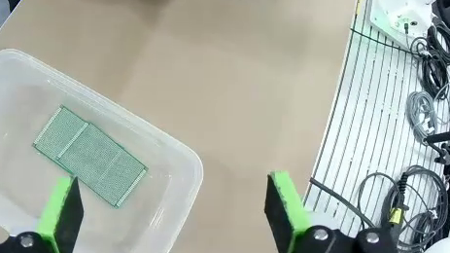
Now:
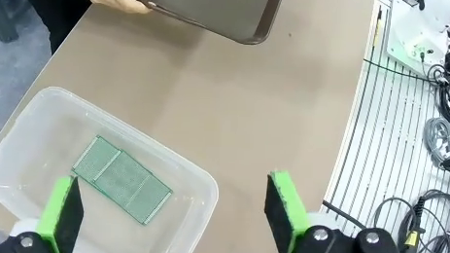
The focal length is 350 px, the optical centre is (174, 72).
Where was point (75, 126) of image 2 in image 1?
[35, 94]
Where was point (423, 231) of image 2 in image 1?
[406, 208]
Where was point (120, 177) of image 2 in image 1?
[87, 153]
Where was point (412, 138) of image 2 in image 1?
[395, 112]
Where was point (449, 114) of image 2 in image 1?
[431, 88]
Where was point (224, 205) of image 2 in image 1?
[204, 183]
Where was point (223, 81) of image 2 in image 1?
[202, 43]
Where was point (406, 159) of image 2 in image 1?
[389, 133]
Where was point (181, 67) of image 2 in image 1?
[155, 27]
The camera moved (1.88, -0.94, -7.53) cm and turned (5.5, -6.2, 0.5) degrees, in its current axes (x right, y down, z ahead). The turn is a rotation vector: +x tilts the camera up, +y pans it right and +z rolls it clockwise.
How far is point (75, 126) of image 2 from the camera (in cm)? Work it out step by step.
Same point in image 1: (35, 94)
Lens distortion: too large to triangulate
Depth ≈ 61.1 cm
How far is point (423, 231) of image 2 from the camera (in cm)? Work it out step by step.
Same point in image 1: (406, 208)
Lens distortion: too large to triangulate
Depth ≈ 66.5 cm
